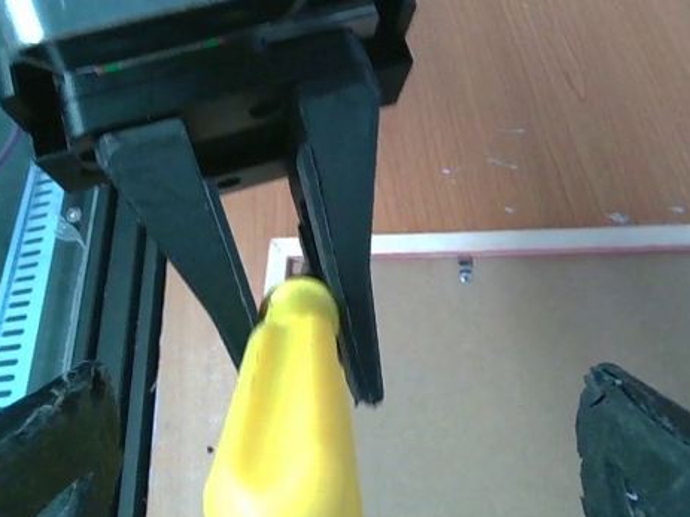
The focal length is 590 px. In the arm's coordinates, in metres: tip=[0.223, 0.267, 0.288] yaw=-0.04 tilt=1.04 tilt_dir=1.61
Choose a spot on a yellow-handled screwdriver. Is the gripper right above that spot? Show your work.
Yellow-handled screwdriver: at (283, 489)
Where the gripper would land: (346, 386)
Gap right in the image ~ -0.002 m
Gap up in the image ~ -0.017 m
Image right, in the arm's axes = (cos(yaw), sin(yaw)) = (cos(-0.04), sin(-0.04)) = (0.999, -0.040)
Image up, in the arm's axes = (-sin(yaw), cos(yaw)) = (0.040, 0.999)
Move = gap right * image right + gap up * image up = -0.002 * (0.999, -0.040) + (-0.017) * (0.040, 0.999) = (-0.003, -0.017) m
Target = tip + move = (0.223, 0.267) + (-0.003, -0.017) = (0.220, 0.250) m
Distance to move = sqrt((-0.003)**2 + (-0.017)**2) = 0.017 m
Lined up (within 0.02 m)? 0.017 < 0.02, so yes
